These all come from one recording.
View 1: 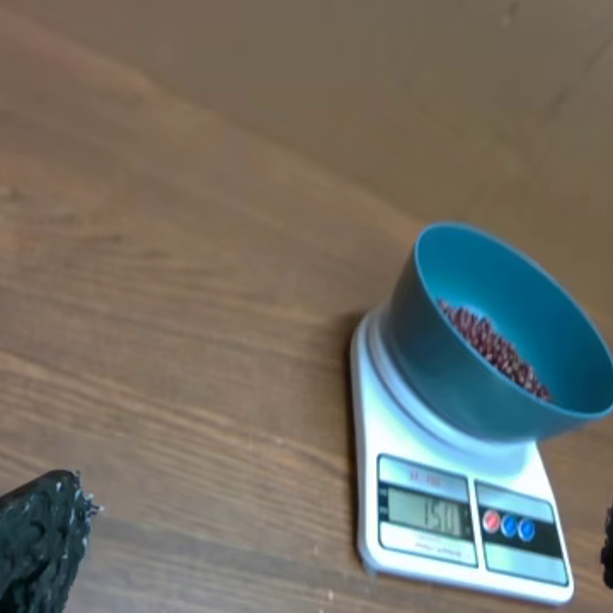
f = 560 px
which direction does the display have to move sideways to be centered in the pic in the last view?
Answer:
Left
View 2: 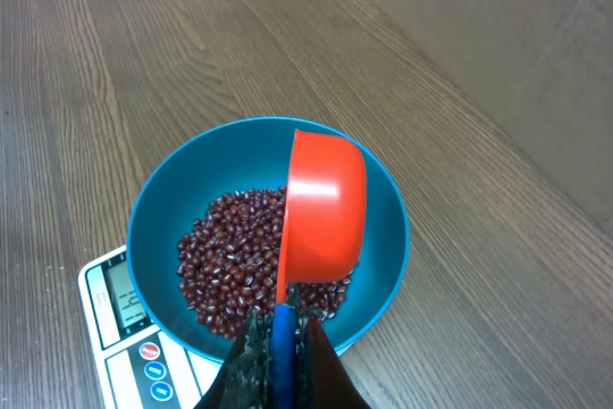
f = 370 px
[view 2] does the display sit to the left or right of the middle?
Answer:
Left
